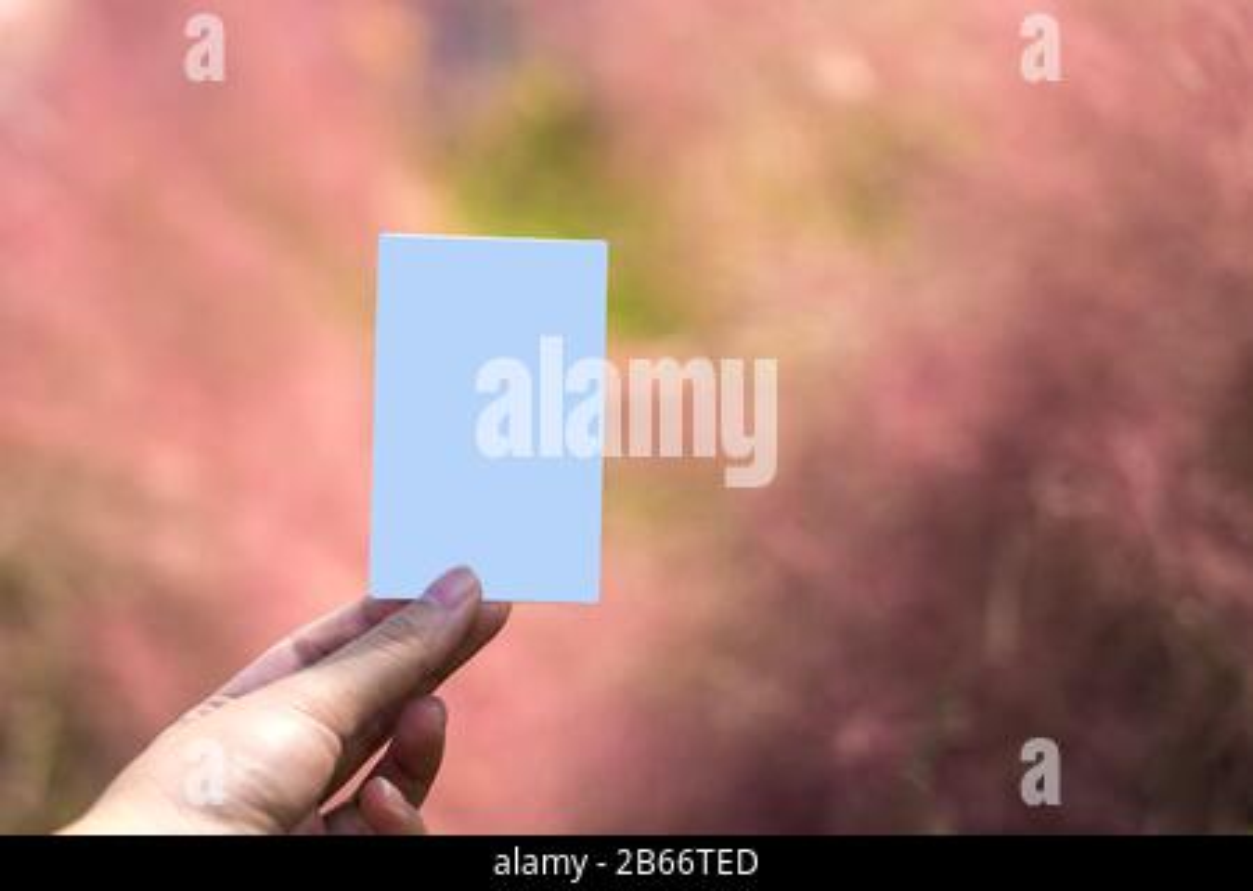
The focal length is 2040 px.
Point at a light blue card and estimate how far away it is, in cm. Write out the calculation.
Position in the image: (488, 416)
Edges: (488, 240), (488, 597)
Span in the image = 597 - 240 = 357 px
Real span ≈ 9.3 cm
Distance from the camera = focal length * real span / span in the image = 2040 * 9.3 / 357 = 53.1 cm
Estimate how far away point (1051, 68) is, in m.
0.714
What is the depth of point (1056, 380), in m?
0.724
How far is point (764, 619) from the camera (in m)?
0.743
